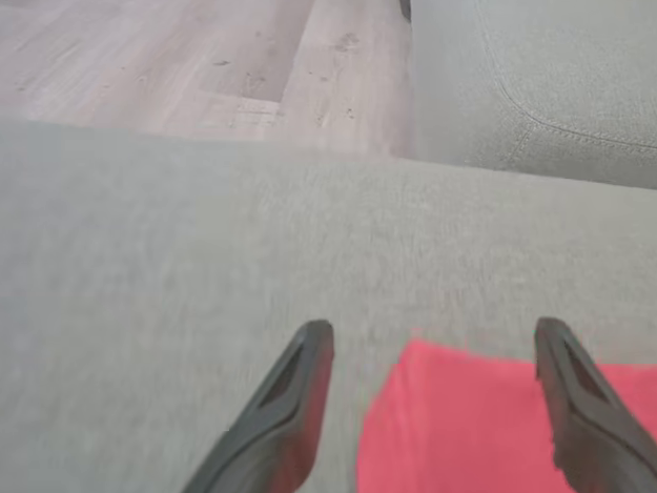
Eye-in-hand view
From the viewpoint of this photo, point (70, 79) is 111.8 cm away.
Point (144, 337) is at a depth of 19.2 cm.
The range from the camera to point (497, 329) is 19.4 cm.
